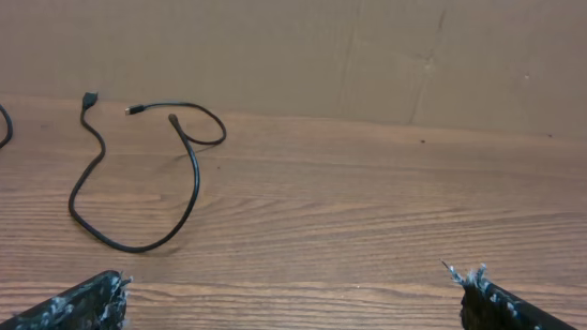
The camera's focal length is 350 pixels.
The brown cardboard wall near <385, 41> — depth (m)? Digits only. 0.580
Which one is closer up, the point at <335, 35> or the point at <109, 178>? point at <109, 178>
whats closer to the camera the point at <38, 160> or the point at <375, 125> point at <38, 160>
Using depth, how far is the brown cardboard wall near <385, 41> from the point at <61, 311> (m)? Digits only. 0.596
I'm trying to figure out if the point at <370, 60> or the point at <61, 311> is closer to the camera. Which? point at <61, 311>
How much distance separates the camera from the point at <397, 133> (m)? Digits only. 0.613
